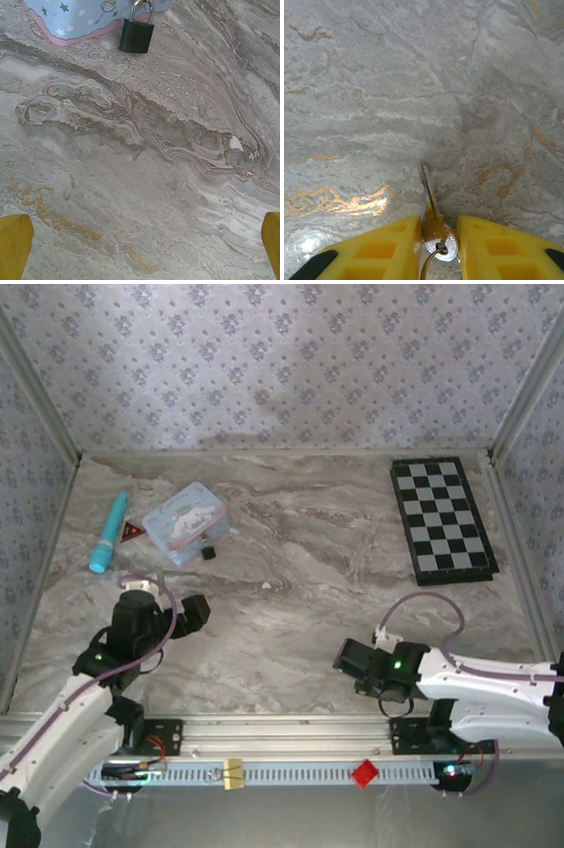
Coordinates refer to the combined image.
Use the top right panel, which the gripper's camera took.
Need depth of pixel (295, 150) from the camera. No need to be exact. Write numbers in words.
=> Ninety-six millimetres.
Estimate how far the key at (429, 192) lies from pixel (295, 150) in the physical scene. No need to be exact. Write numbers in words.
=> Fifty-seven millimetres.
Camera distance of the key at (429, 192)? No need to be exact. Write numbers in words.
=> Ninety millimetres.
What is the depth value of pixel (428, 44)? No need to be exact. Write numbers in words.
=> Eighty-one millimetres.
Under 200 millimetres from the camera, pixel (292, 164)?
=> Yes.
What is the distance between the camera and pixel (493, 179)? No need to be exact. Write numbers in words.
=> Eighty-six millimetres.
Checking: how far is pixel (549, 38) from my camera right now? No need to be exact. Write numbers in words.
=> Seventy-four millimetres.
